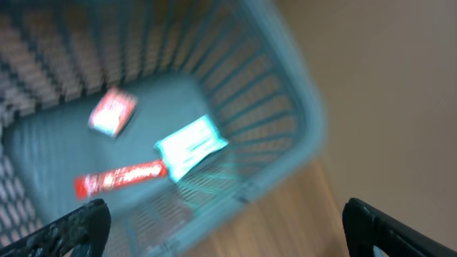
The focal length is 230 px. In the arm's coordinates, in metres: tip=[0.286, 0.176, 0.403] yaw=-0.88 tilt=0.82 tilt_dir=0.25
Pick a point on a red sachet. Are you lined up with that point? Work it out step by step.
Red sachet: pixel (93, 184)
Spot straight below the gripper: (142, 196)
Gap right in the image ≈ -0.084 m
Gap up in the image ≈ 0.019 m
Image right, in the arm's axes = (cos(yaw), sin(yaw)) = (cos(-0.88), sin(-0.88)) = (0.637, -0.771)
Image up, in the arm's axes = (-sin(yaw), cos(yaw)) = (0.771, 0.637)
Move = gap right × image right + gap up × image up = -0.084 × (0.637, -0.771) + 0.019 × (0.771, 0.637) = (-0.039, 0.077) m
New position = tip + move = (0.286, 0.176) + (-0.039, 0.077) = (0.247, 0.253) m
Distance to move = √((-0.039)² + 0.077²) = 0.086 m
Lined up (within 0.02 m)? 0.086 ≥ 0.02, so no
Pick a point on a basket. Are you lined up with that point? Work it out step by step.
Basket: pixel (201, 56)
Spot straight below the gripper: (142, 196)
Gap right in the image ≈ 0.077 m
Gap up in the image ≈ 0.270 m
Image right, in the arm's axes = (cos(yaw), sin(yaw)) = (cos(-0.88), sin(-0.88)) = (0.637, -0.771)
Image up, in the arm's axes = (-sin(yaw), cos(yaw)) = (0.771, 0.637)
Move = gap right × image right + gap up × image up = 0.077 × (0.637, -0.771) + 0.270 × (0.771, 0.637) = (0.257, 0.113) m
New position = tip + move = (0.286, 0.176) + (0.257, 0.113) = (0.543, 0.289) m
Distance to move = √(0.257² + 0.113²) = 0.281 m
Lined up (within 0.02 m)? 0.281 ≥ 0.02, so no
